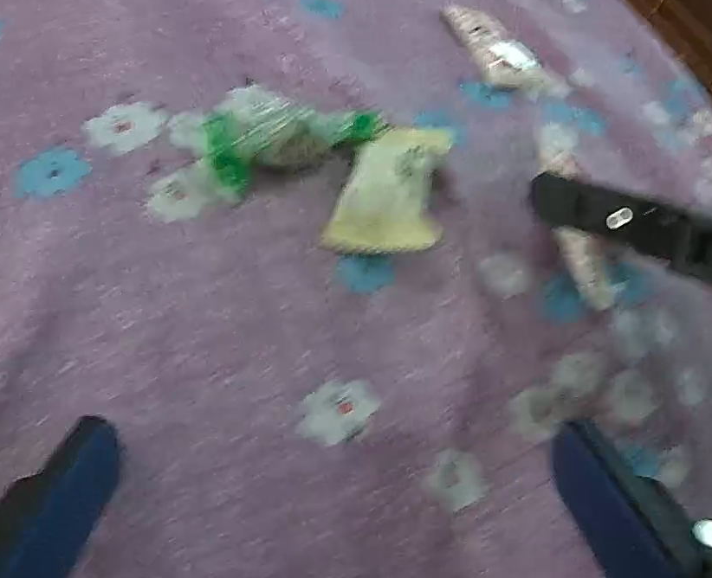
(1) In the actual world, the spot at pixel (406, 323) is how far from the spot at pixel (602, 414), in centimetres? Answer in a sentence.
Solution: The vector from the spot at pixel (406, 323) to the spot at pixel (602, 414) has a length of 8.3 cm.
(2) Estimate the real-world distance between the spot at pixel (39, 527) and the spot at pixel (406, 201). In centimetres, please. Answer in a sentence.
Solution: Measured point to point, the spot at pixel (39, 527) and the spot at pixel (406, 201) are 14.1 cm apart.
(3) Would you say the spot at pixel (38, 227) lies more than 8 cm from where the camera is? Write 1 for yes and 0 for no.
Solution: 1
